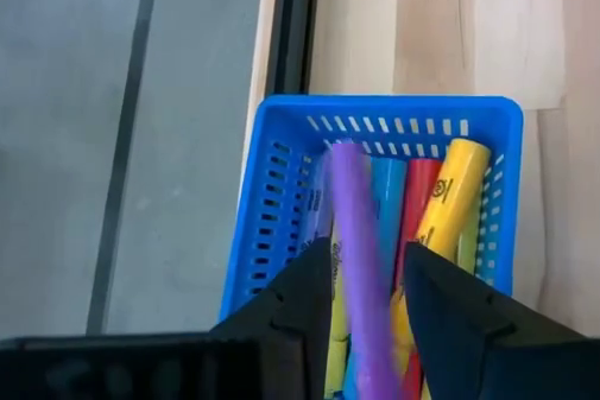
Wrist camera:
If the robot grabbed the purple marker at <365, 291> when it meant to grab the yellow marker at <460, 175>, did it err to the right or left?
left
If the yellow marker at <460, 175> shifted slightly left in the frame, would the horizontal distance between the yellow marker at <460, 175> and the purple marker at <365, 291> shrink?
yes
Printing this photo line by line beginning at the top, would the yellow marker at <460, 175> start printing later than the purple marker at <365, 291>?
no
